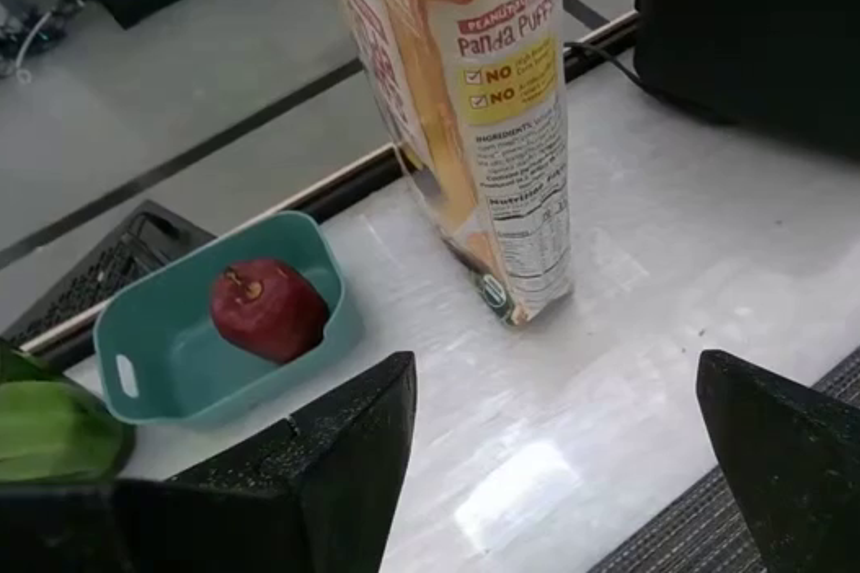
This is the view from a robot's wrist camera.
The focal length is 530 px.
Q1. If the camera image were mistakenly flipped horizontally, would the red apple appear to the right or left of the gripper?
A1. right

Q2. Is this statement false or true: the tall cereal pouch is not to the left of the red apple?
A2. true

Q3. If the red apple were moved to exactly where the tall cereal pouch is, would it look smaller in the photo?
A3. no

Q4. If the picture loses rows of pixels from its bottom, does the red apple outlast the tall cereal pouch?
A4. no

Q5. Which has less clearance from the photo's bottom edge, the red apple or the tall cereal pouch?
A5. the red apple

